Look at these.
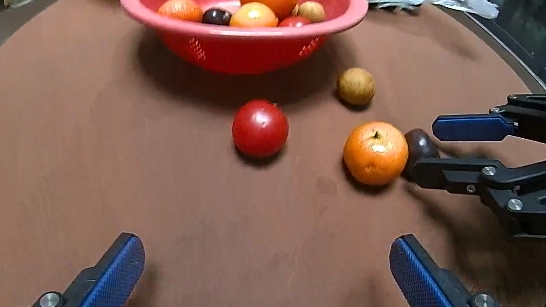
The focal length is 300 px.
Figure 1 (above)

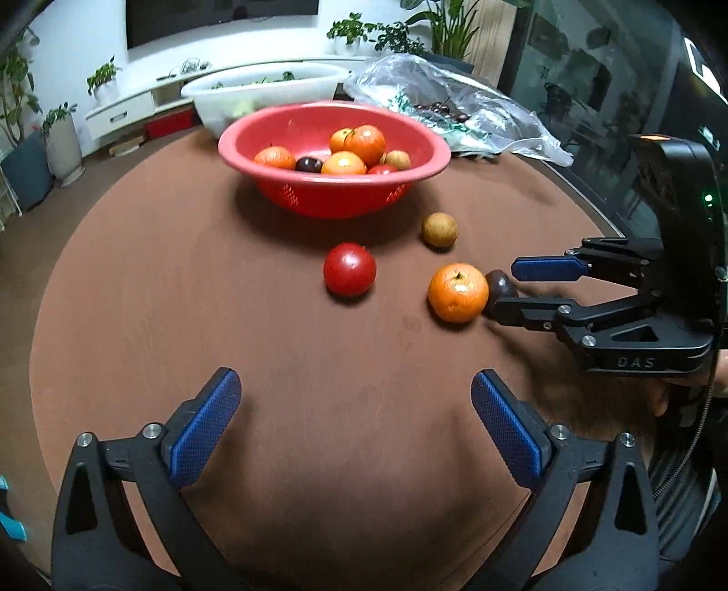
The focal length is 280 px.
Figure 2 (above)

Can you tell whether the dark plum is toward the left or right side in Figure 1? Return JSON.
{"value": "right"}

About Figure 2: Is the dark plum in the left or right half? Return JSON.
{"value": "right"}

